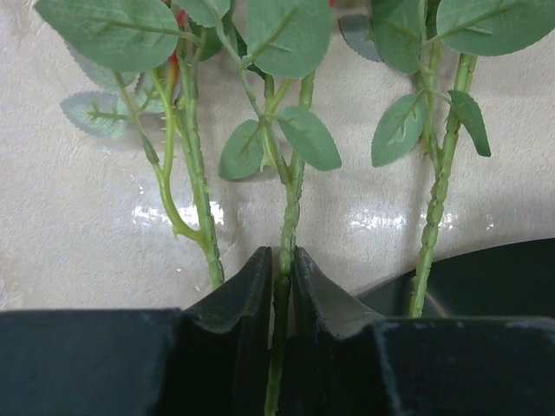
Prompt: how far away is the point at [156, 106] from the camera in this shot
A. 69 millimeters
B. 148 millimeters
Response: B

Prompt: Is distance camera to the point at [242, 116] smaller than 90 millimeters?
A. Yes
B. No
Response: B

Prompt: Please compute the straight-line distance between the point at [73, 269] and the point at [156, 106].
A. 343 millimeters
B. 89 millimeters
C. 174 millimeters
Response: B

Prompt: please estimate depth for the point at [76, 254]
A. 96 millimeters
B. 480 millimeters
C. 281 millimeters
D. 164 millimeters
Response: D

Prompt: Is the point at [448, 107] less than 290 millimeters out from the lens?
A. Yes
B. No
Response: A

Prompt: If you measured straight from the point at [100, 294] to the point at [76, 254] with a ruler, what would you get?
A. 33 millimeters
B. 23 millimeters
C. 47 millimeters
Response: B

